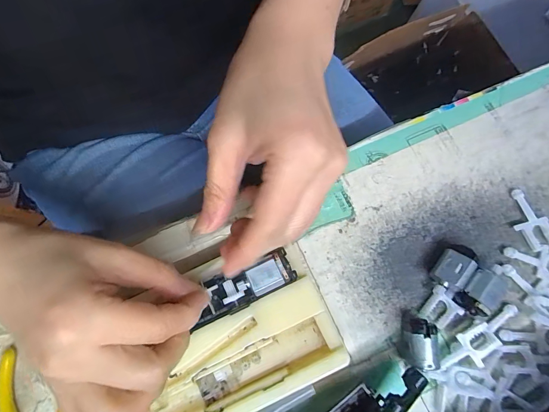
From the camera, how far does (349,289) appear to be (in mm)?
226

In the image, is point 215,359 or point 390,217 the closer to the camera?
point 215,359

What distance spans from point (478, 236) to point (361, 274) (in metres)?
0.083

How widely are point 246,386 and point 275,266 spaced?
73mm

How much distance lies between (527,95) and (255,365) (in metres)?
0.272

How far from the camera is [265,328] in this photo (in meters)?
0.198

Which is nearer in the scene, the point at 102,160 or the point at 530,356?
the point at 530,356

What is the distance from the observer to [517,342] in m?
0.218

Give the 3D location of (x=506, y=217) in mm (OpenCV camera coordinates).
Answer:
(154, 7, 238)

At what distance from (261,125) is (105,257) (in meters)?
0.104

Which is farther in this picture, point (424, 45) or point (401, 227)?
point (424, 45)

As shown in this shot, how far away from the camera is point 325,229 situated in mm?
234

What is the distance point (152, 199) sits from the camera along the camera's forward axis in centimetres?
27.4

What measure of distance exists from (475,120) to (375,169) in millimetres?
83

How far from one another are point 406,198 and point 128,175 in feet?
0.734

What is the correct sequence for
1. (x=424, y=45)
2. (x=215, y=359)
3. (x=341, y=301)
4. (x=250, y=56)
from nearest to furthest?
(x=250, y=56) → (x=215, y=359) → (x=341, y=301) → (x=424, y=45)

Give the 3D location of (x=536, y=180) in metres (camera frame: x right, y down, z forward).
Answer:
(0.178, -0.018, 0.246)

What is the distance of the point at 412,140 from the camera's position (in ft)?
0.818

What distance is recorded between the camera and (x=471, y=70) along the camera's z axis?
0.636m

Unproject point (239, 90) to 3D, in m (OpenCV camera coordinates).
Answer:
(-0.017, -0.055, 0.158)

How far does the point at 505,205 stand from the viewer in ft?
0.791

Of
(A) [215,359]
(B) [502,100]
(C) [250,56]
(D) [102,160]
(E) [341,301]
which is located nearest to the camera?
(C) [250,56]

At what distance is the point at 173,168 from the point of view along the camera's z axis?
29.0 cm
